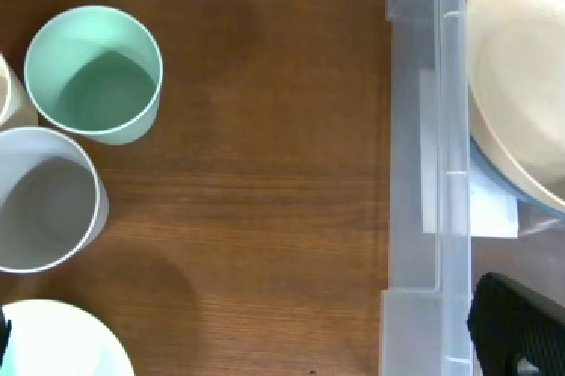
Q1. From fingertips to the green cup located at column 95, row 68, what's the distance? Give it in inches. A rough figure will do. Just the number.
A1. 11

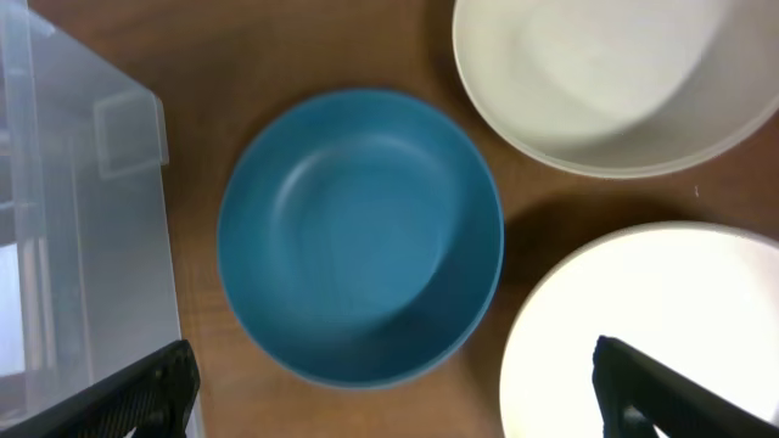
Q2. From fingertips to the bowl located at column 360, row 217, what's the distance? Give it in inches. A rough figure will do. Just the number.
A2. 9

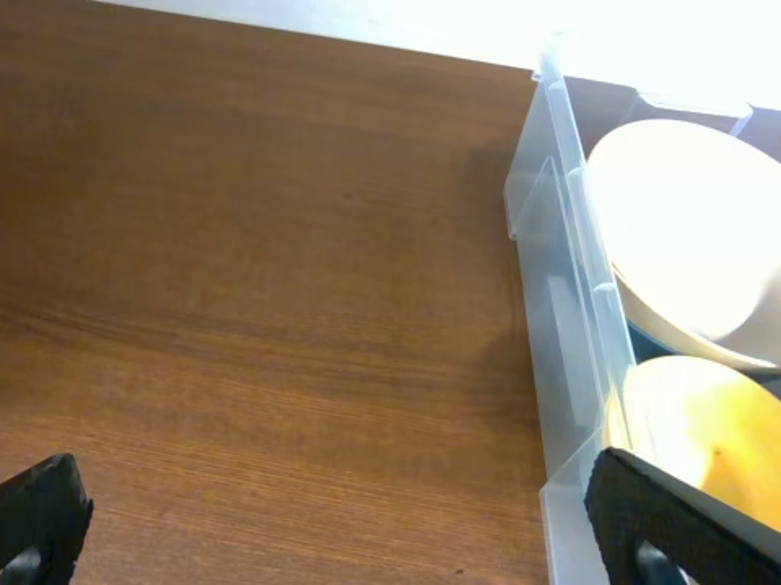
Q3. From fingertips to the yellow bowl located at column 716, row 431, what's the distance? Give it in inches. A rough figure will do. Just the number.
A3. 13

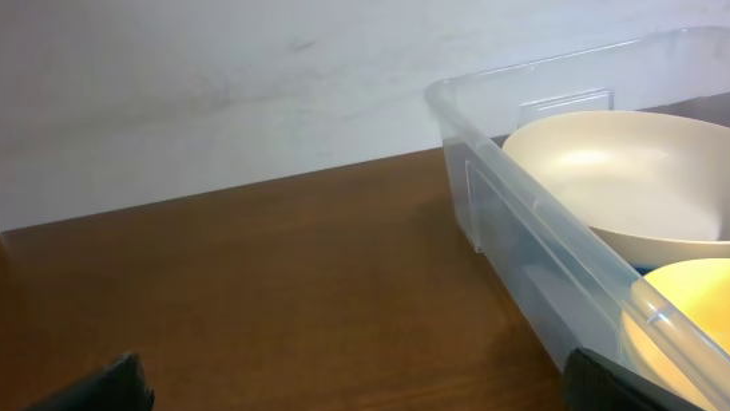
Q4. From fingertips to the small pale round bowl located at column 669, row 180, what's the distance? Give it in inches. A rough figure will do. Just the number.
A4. 16

